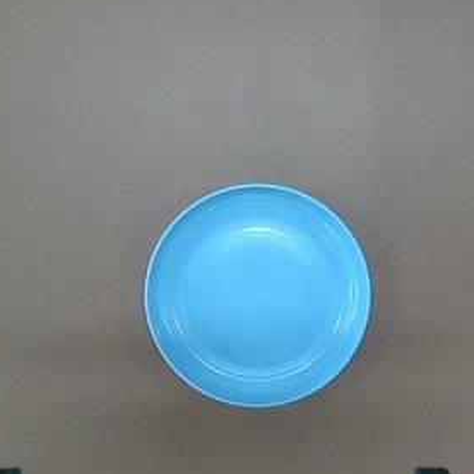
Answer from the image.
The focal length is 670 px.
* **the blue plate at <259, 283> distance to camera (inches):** 23.5
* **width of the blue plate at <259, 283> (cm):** 19.7
